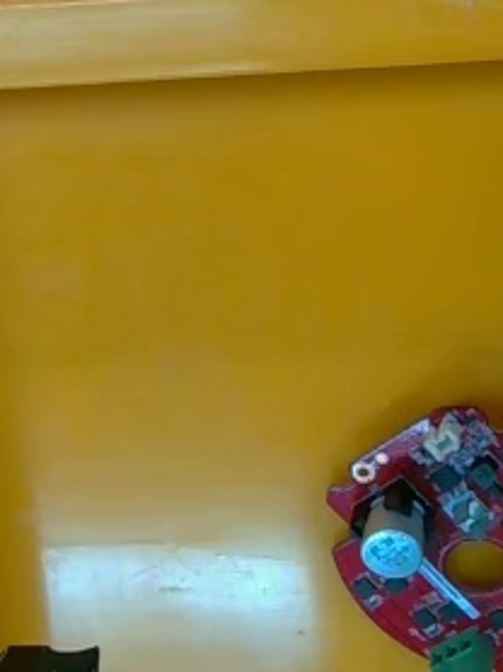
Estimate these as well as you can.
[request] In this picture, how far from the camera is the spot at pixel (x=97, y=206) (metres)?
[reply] ~0.240 meters.
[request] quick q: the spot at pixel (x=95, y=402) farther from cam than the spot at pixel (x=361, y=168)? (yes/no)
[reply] Yes.
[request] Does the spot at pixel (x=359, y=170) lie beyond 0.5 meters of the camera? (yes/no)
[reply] No.
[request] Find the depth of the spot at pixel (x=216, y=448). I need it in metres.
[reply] ~0.265 meters.
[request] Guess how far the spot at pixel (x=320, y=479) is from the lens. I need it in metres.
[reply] ~0.265 meters.
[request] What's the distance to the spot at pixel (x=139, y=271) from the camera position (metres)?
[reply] ~0.247 meters.
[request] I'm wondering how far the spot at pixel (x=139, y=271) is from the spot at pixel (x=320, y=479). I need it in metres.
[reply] ~0.076 meters.
